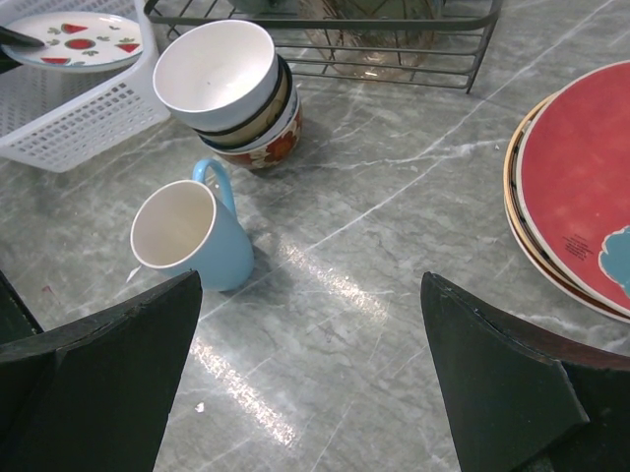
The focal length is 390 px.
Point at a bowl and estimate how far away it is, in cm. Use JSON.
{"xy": [215, 76], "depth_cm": 38.3}
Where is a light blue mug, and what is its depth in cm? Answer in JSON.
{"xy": [184, 230], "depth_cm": 37.5}
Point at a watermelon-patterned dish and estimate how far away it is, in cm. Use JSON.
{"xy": [86, 41], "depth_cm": 56.4}
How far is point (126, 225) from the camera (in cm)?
47.8
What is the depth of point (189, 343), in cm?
13.9
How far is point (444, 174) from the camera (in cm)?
39.3
